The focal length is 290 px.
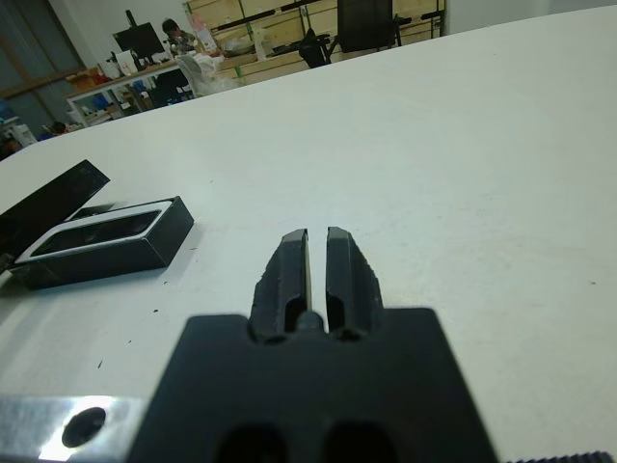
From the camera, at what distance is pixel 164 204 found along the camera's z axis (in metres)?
0.188

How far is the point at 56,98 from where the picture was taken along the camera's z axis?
4.214 metres

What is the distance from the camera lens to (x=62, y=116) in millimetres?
4345

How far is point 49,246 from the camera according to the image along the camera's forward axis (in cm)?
17.9

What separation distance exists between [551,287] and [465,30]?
3039 mm

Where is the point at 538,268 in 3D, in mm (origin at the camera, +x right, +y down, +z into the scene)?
(89, 9, 115)

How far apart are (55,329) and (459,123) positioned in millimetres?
310

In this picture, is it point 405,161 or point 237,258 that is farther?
point 405,161

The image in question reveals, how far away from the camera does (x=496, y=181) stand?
0.165m

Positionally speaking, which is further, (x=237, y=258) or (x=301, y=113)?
(x=301, y=113)

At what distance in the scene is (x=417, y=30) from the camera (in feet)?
8.101

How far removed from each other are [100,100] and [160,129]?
5.558 meters

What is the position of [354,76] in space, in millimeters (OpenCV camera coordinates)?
(56, -270, 453)

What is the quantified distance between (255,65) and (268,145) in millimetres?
2899

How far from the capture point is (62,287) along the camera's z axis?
185 millimetres

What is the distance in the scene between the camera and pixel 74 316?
0.160 metres

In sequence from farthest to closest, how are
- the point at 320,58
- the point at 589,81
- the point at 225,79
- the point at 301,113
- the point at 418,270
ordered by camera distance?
the point at 225,79, the point at 320,58, the point at 301,113, the point at 589,81, the point at 418,270

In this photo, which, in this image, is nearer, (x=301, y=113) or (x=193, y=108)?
(x=301, y=113)

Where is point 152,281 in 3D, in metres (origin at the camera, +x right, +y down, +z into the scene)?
(-0.097, 0.020, 0.167)

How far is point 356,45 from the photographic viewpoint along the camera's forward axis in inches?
91.43

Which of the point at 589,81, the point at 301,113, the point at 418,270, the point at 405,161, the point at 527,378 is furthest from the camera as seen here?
the point at 301,113

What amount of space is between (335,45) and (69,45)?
4.573 m

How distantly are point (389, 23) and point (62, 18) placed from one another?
4725 millimetres
